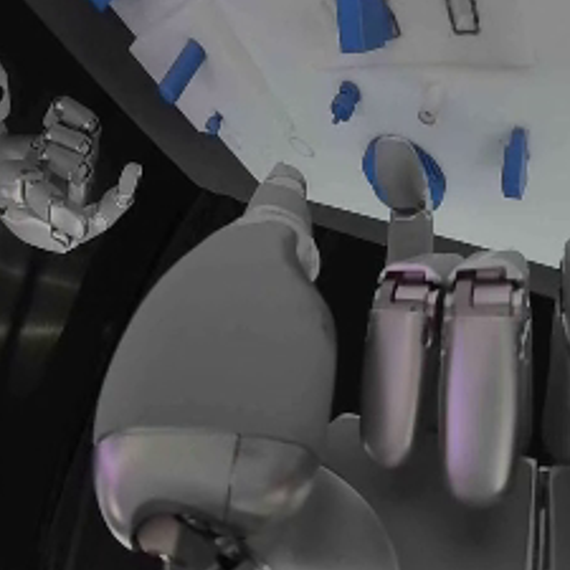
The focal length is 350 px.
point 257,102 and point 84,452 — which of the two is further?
point 84,452

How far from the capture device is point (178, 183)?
1.051 metres

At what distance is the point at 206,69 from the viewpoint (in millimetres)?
214

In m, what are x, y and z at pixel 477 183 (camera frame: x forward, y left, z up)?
(0.169, -0.109, 0.045)

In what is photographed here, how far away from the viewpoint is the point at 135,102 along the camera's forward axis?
1.469ft

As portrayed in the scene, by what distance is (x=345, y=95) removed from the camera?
0.538 ft

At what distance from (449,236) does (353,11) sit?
183mm

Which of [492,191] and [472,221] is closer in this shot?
[492,191]

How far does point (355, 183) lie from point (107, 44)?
319mm

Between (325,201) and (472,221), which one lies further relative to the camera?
(325,201)

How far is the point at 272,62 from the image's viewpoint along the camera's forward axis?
18.7 centimetres

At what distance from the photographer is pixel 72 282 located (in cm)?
93.0

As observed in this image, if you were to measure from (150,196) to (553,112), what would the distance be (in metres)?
1.062

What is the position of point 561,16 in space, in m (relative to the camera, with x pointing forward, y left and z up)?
(0.069, -0.086, 0.067)

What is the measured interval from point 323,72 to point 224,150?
0.240 metres

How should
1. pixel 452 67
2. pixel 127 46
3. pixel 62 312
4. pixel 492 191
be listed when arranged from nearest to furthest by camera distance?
pixel 452 67 → pixel 492 191 → pixel 127 46 → pixel 62 312

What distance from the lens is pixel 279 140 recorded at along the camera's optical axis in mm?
256

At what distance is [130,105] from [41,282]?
64.0 cm

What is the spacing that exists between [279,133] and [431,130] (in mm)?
118

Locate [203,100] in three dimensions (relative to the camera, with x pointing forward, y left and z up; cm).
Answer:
(26.0, 7.0, 11.9)

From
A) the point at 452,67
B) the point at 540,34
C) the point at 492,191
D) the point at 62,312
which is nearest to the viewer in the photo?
the point at 540,34

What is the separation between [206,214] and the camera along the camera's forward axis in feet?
2.918

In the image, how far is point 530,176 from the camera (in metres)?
0.136
